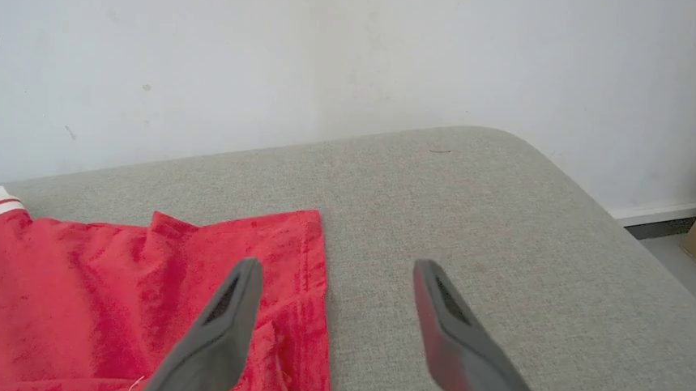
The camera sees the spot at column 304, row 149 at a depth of 43.9 centimetres.
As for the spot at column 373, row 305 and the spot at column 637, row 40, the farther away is the spot at column 637, row 40.
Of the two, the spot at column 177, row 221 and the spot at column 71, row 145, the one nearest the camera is the spot at column 177, row 221.
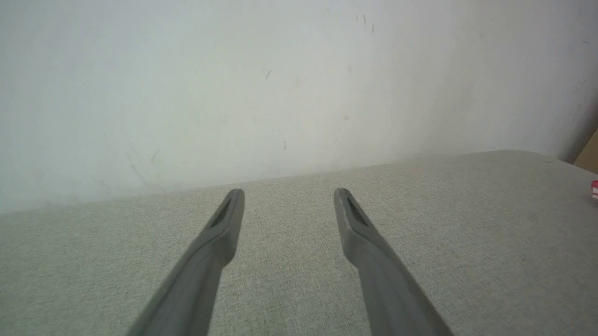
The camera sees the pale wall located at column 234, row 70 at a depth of 36.0 centimetres.
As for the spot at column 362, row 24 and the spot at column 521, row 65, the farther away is the spot at column 521, row 65.
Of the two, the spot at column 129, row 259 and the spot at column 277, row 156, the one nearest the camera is the spot at column 129, row 259.
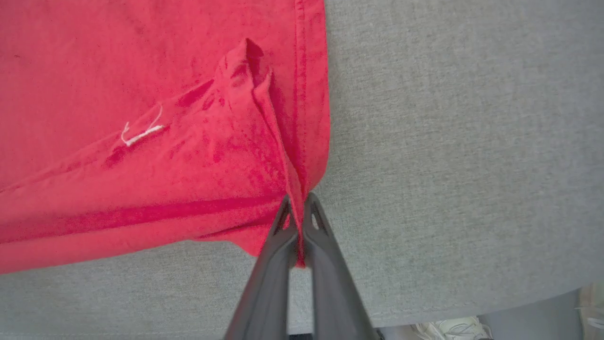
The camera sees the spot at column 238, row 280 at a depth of 14.6 centimetres.
